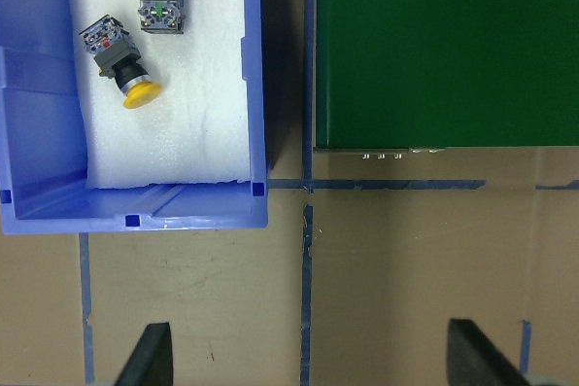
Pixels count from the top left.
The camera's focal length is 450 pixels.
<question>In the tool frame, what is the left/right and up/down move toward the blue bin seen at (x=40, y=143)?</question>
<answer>Left: 20.6 cm, up: 5.5 cm</answer>
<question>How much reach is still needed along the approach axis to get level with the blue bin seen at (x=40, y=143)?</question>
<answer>Roughly 22.0 cm</answer>
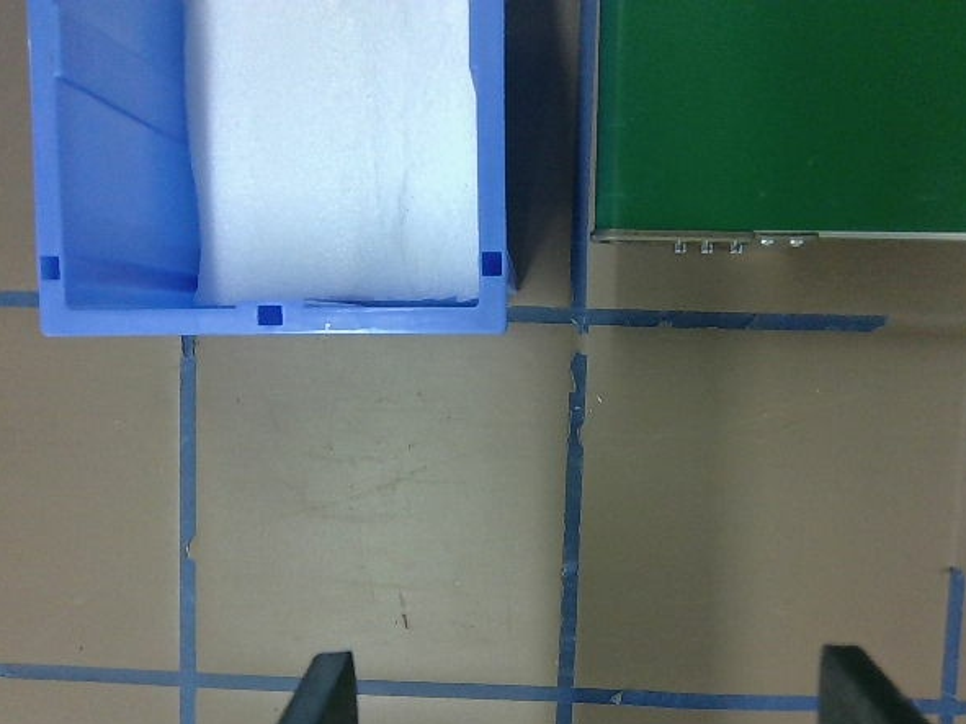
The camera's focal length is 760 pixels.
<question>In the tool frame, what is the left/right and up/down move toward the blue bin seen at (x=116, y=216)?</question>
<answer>Left: 20.8 cm, up: 11.9 cm</answer>
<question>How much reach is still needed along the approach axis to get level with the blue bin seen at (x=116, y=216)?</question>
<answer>Roughly 21.5 cm</answer>
